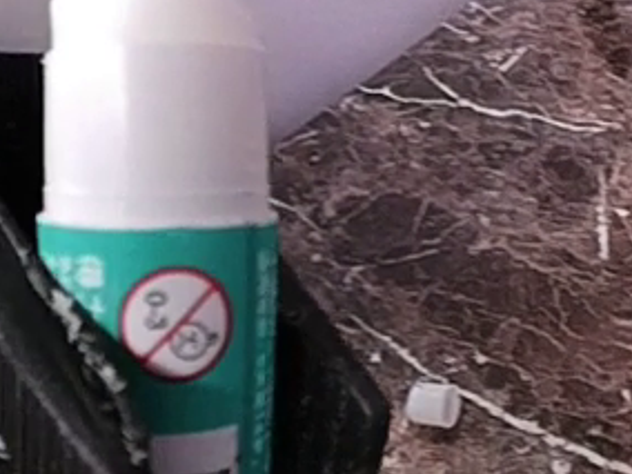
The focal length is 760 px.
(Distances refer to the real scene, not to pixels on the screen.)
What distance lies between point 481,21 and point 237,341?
736 millimetres

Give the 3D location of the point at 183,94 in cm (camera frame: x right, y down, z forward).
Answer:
(-1.1, -1.2, 6.3)

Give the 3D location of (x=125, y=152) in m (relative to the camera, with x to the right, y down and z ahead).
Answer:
(-0.016, -0.007, 0.062)

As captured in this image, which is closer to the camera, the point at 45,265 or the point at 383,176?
the point at 45,265

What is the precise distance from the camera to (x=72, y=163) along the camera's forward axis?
6.3 cm

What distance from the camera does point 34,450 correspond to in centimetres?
5.8

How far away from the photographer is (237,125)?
0.217ft

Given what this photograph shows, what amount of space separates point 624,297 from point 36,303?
422 millimetres

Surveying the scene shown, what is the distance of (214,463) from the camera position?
66 mm

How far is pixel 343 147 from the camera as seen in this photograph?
0.68m

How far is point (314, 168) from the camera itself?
2.224ft

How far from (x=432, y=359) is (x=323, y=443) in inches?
15.47

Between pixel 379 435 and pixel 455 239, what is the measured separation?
464 millimetres

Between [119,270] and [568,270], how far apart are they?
0.44 meters

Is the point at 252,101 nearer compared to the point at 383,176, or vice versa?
the point at 252,101

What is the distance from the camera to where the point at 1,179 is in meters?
0.11

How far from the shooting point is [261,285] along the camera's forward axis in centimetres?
6.8

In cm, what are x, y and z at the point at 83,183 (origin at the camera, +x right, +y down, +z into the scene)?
(-2.0, -0.5, 6.3)

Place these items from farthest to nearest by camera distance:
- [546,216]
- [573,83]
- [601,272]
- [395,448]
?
[573,83] → [546,216] → [601,272] → [395,448]

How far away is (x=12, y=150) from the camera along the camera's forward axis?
0.374 feet

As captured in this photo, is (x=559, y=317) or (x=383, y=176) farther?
(x=383, y=176)

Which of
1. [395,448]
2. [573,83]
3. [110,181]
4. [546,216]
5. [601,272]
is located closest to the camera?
[110,181]

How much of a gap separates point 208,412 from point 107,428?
1.0 cm
